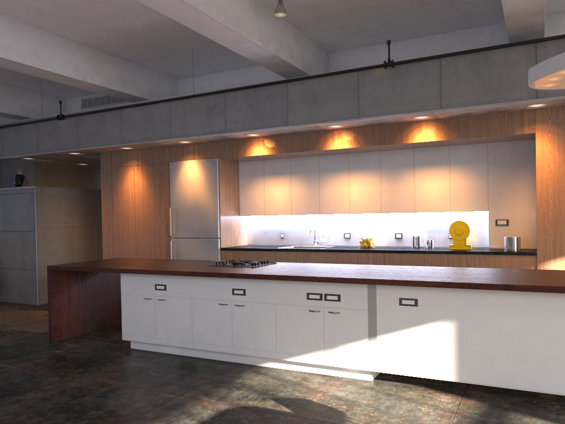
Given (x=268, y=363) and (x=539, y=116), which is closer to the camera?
(x=268, y=363)

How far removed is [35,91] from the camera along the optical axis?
924 centimetres

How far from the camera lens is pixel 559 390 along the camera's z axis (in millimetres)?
3758

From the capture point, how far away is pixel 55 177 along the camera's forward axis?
9.38 metres

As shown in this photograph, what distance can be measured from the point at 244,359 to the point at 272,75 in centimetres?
467

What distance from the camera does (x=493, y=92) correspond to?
5.42m

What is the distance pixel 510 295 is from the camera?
389 cm

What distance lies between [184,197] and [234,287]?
10.7 feet

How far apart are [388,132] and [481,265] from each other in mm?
2076

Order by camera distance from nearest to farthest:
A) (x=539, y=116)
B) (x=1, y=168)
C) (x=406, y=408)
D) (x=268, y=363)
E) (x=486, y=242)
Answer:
(x=406, y=408) → (x=268, y=363) → (x=539, y=116) → (x=486, y=242) → (x=1, y=168)

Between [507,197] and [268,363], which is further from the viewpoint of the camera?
[507,197]

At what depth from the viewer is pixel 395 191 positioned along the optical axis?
6.98m

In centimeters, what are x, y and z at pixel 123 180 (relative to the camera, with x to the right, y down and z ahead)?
(-313, -74, 851)

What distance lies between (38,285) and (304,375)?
6358 mm

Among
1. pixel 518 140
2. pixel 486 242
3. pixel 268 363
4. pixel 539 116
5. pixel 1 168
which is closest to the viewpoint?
pixel 268 363

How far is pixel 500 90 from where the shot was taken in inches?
212

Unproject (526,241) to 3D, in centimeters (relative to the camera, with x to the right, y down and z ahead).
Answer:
(285, 24, 626)

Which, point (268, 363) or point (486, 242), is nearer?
point (268, 363)

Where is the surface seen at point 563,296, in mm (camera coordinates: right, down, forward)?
(1986, 561, 3734)

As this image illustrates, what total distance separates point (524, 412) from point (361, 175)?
4162 mm

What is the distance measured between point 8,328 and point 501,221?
698 cm

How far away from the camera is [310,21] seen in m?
6.15

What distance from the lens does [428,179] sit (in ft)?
22.2
